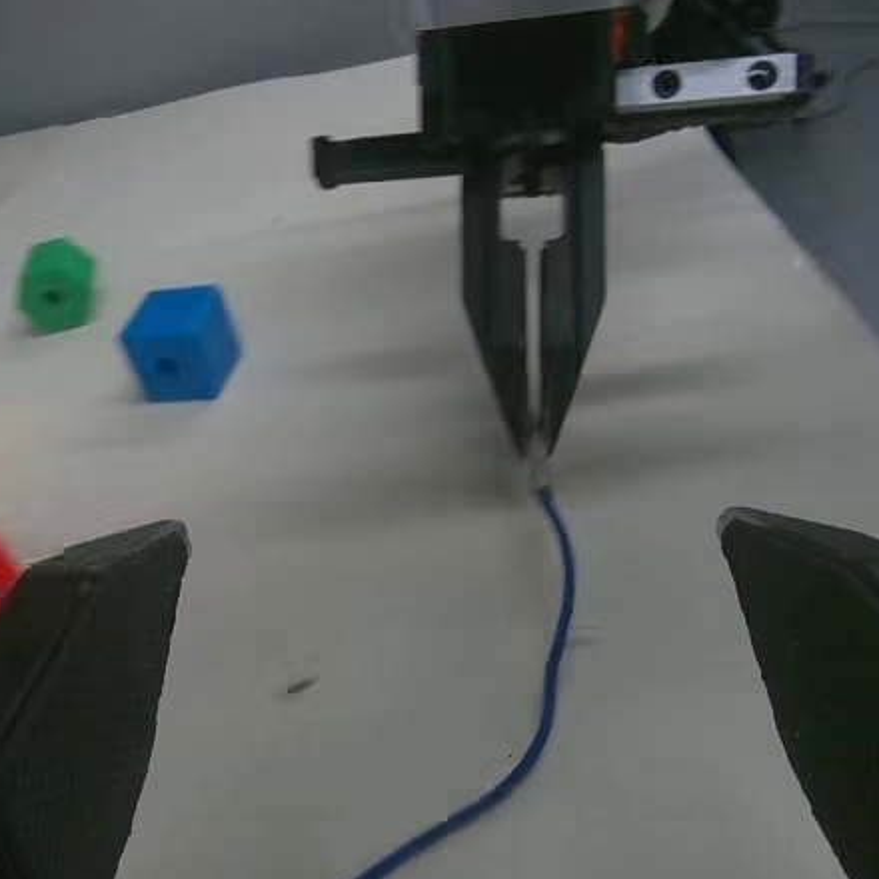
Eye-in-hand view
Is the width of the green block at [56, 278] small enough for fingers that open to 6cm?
Yes

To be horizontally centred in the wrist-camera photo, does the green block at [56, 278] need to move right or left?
Right

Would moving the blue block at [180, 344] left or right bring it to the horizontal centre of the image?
Right

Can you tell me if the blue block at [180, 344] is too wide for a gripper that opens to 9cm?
No

